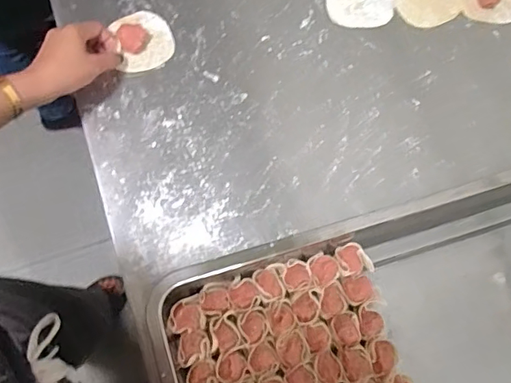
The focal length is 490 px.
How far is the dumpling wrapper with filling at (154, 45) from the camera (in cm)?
60.1
